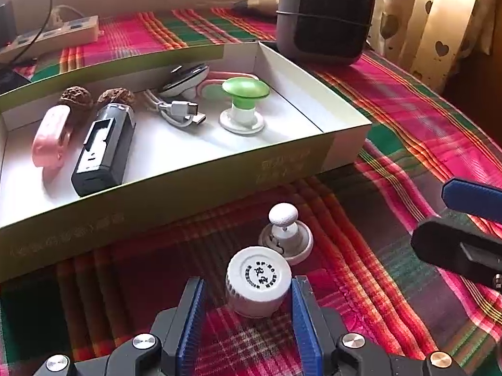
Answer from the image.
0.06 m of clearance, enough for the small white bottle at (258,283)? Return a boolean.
true
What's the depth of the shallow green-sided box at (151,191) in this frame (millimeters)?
approx. 124 mm
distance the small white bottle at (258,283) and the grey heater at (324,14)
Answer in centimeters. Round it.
approx. 30 cm
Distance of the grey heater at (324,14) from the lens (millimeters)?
approx. 271 mm
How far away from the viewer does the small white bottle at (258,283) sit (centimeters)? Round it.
approx. 11 cm
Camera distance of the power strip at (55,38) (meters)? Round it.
approx. 0.29 m
